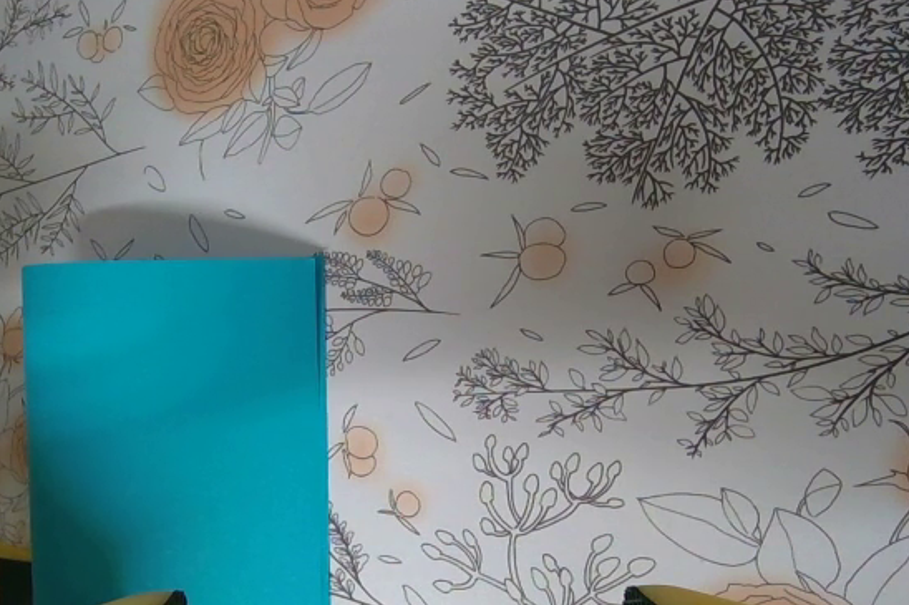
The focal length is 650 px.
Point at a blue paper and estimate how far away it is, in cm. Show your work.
Location: (174, 373)
Edge pixels: (32, 519), (326, 513)
Span in pixels = √((326 - 32)² + (519 - 513)²) = 294 px
Real span ≈ 8.5 cm
Depth = focal length · real span / span in pixels = 650 · 8.5 / 294 = 18.8 cm
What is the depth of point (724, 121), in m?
0.141
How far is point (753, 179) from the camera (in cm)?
13.9
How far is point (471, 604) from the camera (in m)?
0.163
